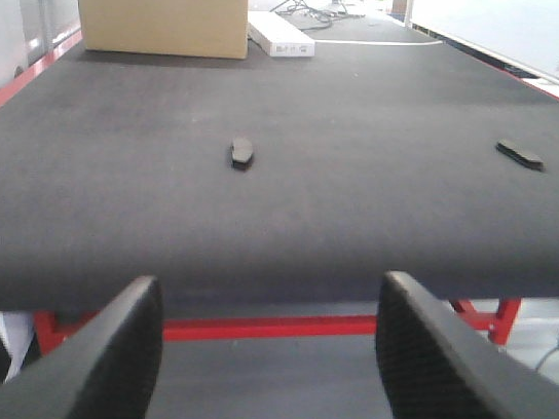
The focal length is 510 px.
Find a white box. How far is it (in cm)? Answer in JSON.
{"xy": [276, 36], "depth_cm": 157.4}
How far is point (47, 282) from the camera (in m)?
0.564
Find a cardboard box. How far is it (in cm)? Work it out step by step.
Pixel: (159, 7)
Edge pixels: (79, 2), (247, 12)
Size in pixels = √((247 - 79)² + (12 - 2)²) = 168 px
Actual size ≈ 45.0 cm
Depth = focal length · actual size / size in pixels = 510 · 45.0 / 168 = 136.6 cm
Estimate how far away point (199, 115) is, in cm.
100.3
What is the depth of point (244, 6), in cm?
140.3
